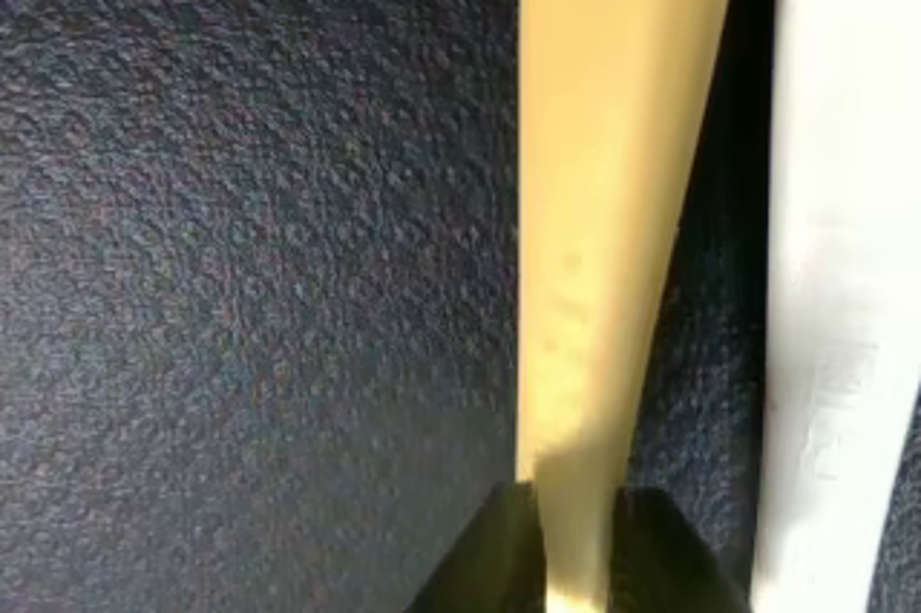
Getting the tray near 12,107 to the white fork near 902,53 means moving it which way on screen, right or left?
Right
Retreating from the tray near 12,107: gripper down or up in the image?
Down
